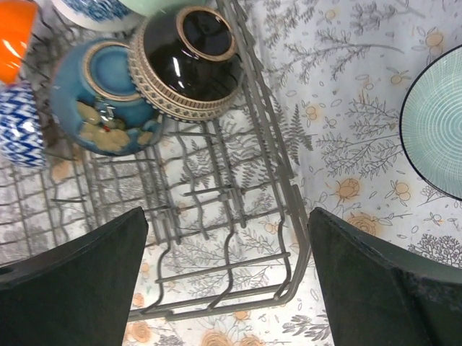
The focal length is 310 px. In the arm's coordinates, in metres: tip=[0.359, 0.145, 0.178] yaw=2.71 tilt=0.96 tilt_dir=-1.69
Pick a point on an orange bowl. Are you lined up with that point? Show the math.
Orange bowl: at (3, 19)
Going straight down, the gripper lands at: (298, 198)
Error right in the image ≈ -0.338 m
Error up in the image ≈ 0.214 m
Image right, in the arm's axes = (cos(yaw), sin(yaw)) = (cos(2.71), sin(2.71)) = (-0.908, 0.418)
Image up, in the arm's axes = (-sin(yaw), cos(yaw)) = (-0.418, -0.908)
Move = error right * image right + error up * image up = -0.338 * (-0.908, 0.418) + 0.214 * (-0.418, -0.908) = (0.217, -0.336) m
Goal = tip + move = (0.359, 0.145) + (0.217, -0.336) = (0.576, -0.191) m
Distance to move = sqrt(0.217^2 + (-0.336)^2) = 0.400 m
Lined up (within 0.02 m)? 0.400 >= 0.02, so no
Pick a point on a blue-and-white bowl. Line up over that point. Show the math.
Blue-and-white bowl: at (15, 120)
Going straight down, the gripper lands at: (298, 198)
Error right in the image ≈ -0.301 m
Error up in the image ≈ 0.086 m
Image right, in the arm's axes = (cos(yaw), sin(yaw)) = (cos(2.71), sin(2.71)) = (-0.908, 0.418)
Image up, in the arm's axes = (-sin(yaw), cos(yaw)) = (-0.418, -0.908)
Move = error right * image right + error up * image up = -0.301 * (-0.908, 0.418) + 0.086 * (-0.418, -0.908) = (0.237, -0.204) m
Goal = tip + move = (0.359, 0.145) + (0.237, -0.204) = (0.596, -0.059) m
Distance to move = sqrt(0.237^2 + (-0.204)^2) = 0.313 m
Already lined up (within 0.02 m)? 0.313 >= 0.02, so no
